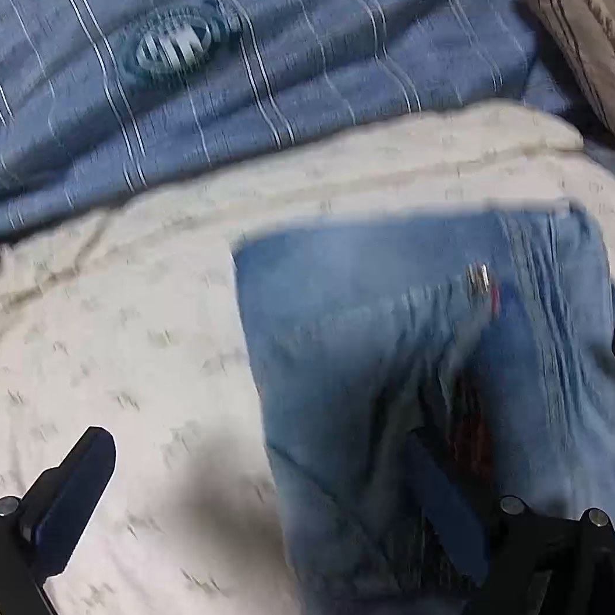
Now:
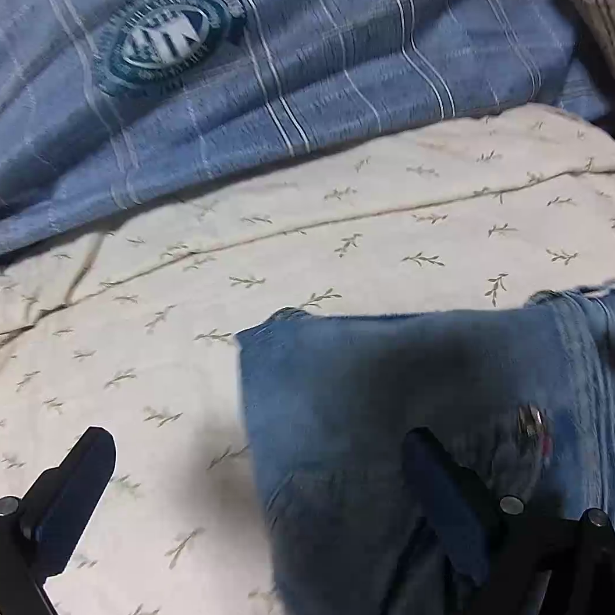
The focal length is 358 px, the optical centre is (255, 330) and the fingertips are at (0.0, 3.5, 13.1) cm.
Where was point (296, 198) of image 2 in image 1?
[282, 176]
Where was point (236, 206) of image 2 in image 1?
[230, 184]
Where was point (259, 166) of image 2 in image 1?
[250, 153]
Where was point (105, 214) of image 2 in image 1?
[113, 192]
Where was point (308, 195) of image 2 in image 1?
[292, 174]
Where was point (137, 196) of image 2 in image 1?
[144, 177]
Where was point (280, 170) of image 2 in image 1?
[268, 156]
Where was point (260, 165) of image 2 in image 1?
[251, 152]
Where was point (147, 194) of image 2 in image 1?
[153, 175]
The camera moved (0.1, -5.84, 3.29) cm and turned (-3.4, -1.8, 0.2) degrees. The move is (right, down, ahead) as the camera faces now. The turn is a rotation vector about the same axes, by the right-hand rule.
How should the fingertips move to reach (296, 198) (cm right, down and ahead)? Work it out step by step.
Same point in image 1: (282, 176)
Lens distortion: too large to triangulate
Depth ≈ 27.2 cm
Right of the camera ≈ 3.3 cm
Down from the camera ≈ -10.5 cm
From the fingertips = (right, down, depth) − fingertips = (3.3, -10.5, 27.2) − (0.0, 3.5, 13.1) = (3.3, -14.0, 14.1) cm
Between the fingers? no
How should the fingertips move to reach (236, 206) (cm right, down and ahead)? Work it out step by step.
Same point in image 1: (230, 184)
Lens distortion: too large to triangulate
Depth ≈ 28.8 cm
Right of the camera ≈ -1.6 cm
Down from the camera ≈ -10.4 cm
From the fingertips = (right, down, depth) − fingertips = (-1.6, -10.4, 28.8) − (0.0, 3.5, 13.1) = (-1.6, -13.9, 15.7) cm
Between the fingers? no
